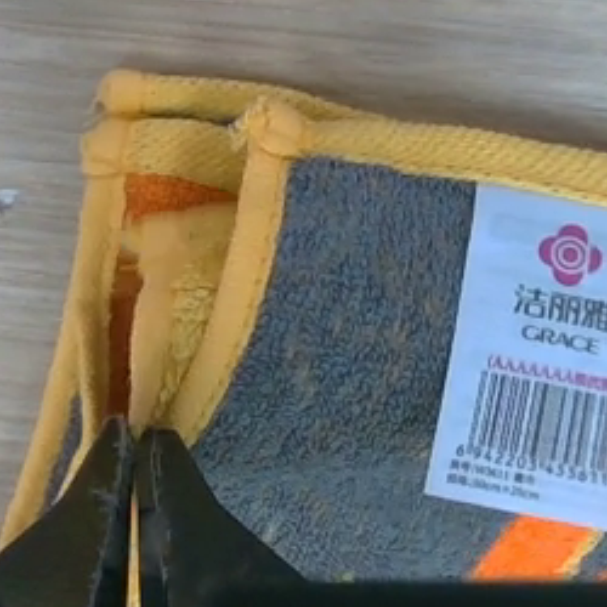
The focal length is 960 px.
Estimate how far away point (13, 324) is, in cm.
18.2
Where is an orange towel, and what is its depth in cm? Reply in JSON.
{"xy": [343, 353], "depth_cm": 16.1}
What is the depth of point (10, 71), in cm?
16.1
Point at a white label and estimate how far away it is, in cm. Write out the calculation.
Position in the image: (564, 353)
Opposite edges: (526, 513), (580, 204)
Size in the image = sqrt((580 - 526)^2 + (513 - 204)^2) = 314 px
True size ≈ 5.3 cm
Distance from the camera = focal length * true size / size in the image = 960 * 5.3 / 314 = 16.2 cm
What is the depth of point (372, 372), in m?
0.16
